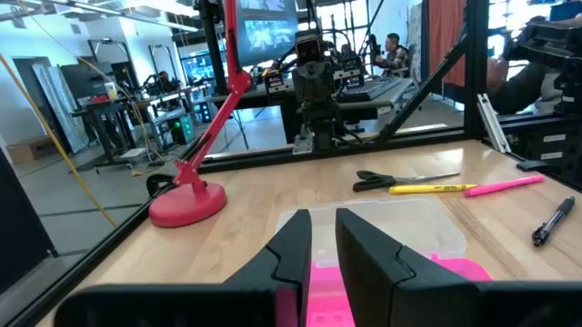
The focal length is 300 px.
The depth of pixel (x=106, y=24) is 4.48m.
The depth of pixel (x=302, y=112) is 0.73m.
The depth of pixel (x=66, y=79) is 4.10m.
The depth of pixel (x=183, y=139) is 4.44m.
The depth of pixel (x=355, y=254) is 0.08m.
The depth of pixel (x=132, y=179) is 3.45m.
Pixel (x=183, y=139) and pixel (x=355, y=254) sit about 4.69m from each other.
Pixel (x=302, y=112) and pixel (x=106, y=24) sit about 5.16m from each other.
